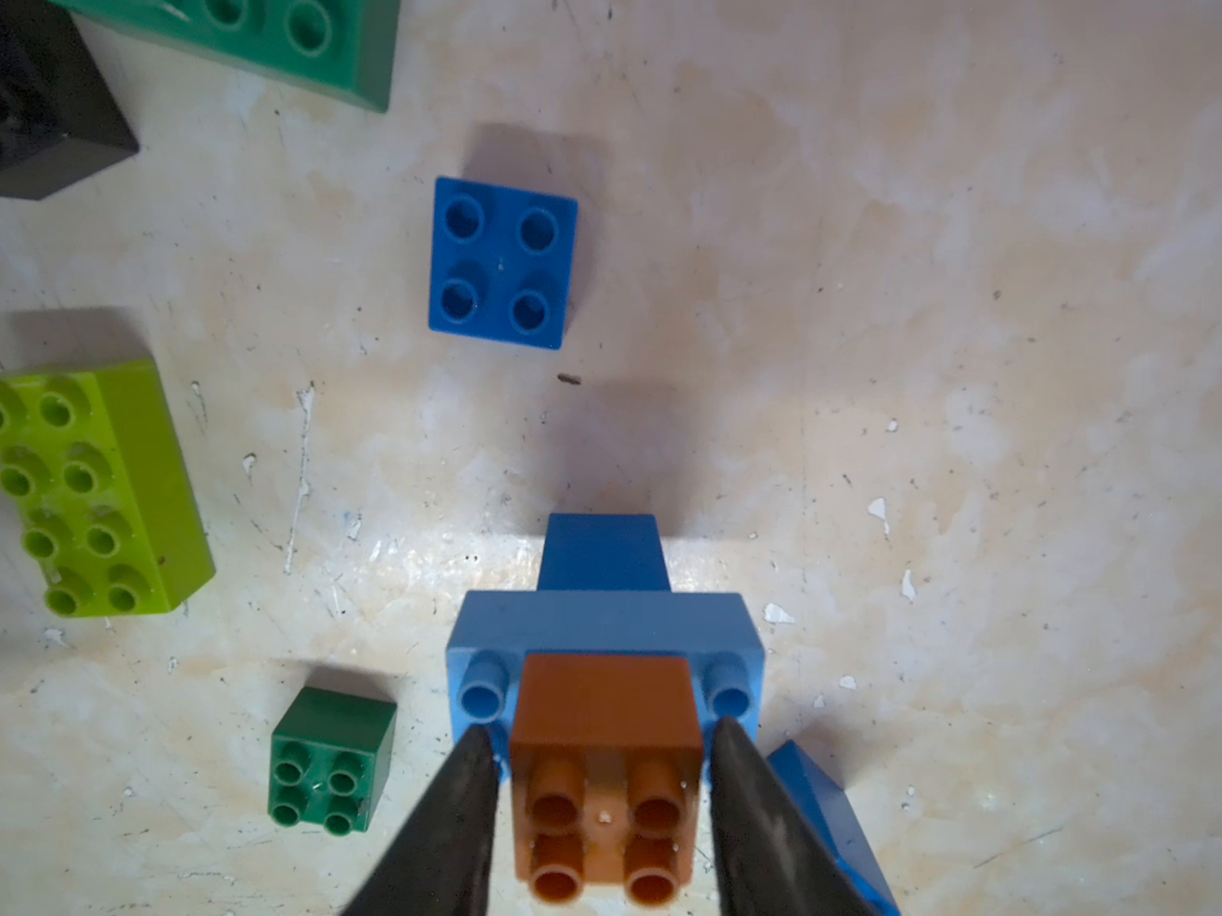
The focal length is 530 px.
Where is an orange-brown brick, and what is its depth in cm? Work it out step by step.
Position in the image: (609, 707)
Edge pixels: (513, 775), (698, 782)
Size in pixels = √((698 − 513)² + (782 − 775)²) = 185 px
Actual size ≈ 2.9 cm
Depth = focal length × actual size ÷ size in pixels = 530 × 2.9 ÷ 185 = 8.3 cm
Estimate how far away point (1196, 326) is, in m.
0.144
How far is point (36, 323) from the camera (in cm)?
14.4
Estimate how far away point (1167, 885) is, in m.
0.205
